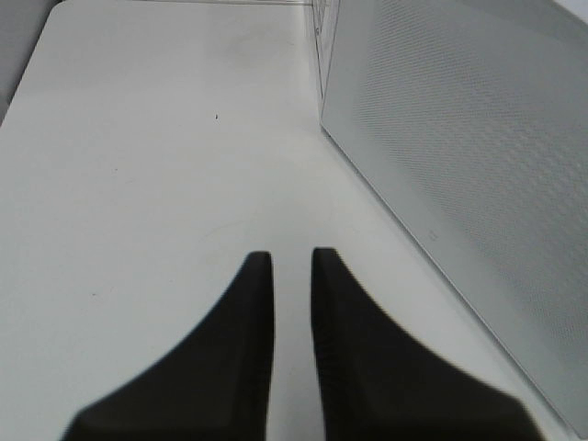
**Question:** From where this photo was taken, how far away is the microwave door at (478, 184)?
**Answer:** 31.4 cm

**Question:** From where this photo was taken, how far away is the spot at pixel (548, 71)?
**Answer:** 23.8 cm

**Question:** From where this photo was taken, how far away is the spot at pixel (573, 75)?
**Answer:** 22.7 cm

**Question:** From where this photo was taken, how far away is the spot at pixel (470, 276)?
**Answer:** 36.4 cm

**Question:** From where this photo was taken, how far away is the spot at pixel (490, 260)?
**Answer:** 33.2 cm

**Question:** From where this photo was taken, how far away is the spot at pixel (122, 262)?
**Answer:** 39.5 cm

